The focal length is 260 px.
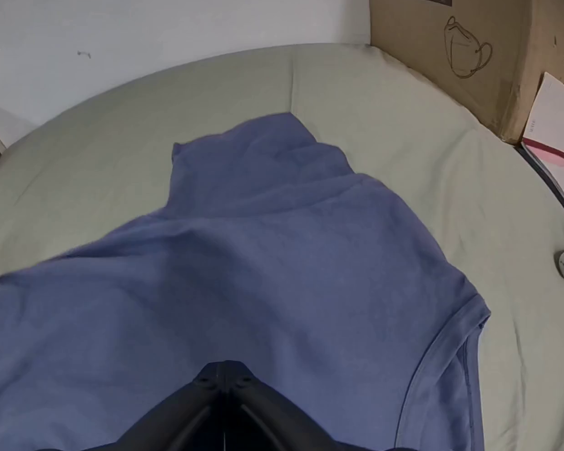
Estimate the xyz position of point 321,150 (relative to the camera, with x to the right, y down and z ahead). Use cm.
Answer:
(4.5, -8.1, 27.6)

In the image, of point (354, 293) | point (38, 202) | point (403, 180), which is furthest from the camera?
point (38, 202)

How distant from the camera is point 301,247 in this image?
0.640 feet

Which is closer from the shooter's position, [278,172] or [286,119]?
[278,172]

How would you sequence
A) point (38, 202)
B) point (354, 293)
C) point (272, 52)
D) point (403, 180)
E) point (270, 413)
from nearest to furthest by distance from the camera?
point (270, 413) → point (354, 293) → point (403, 180) → point (38, 202) → point (272, 52)

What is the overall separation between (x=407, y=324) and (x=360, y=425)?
0.244 ft

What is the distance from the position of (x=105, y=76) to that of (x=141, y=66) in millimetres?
132

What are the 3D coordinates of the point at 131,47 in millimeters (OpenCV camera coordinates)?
(-425, -586, 599)

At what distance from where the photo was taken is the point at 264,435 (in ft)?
0.191

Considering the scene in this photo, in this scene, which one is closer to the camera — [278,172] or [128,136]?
[278,172]

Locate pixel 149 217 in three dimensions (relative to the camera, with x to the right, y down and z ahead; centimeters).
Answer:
(-12.8, -1.0, 22.7)

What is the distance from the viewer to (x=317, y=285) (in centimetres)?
17.9

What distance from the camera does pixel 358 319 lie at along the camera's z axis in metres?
0.164

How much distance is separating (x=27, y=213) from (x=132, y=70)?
62.9 centimetres

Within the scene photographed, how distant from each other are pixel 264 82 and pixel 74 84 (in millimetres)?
716

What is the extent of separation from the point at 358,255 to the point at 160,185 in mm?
219

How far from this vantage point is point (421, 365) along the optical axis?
0.142 metres

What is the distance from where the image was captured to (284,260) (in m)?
0.189

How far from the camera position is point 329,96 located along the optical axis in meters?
0.393

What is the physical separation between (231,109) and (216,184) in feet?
0.631

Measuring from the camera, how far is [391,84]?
44.4 cm

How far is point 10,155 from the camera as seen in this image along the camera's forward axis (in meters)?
0.522

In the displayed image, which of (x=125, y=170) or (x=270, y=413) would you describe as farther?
(x=125, y=170)
